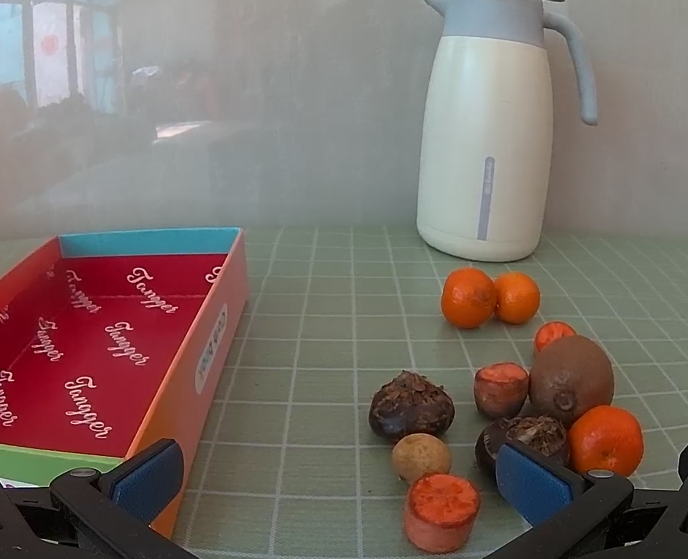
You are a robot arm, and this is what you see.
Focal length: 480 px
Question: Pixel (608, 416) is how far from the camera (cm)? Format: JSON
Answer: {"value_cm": 19.3}

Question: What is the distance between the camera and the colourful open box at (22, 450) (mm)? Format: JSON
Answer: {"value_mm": 137}

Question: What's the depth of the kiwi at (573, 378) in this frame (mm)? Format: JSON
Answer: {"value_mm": 219}

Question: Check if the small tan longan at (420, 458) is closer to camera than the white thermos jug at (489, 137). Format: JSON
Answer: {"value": true}

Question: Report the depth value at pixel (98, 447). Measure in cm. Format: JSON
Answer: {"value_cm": 21.4}

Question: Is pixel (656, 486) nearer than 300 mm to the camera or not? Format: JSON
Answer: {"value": true}

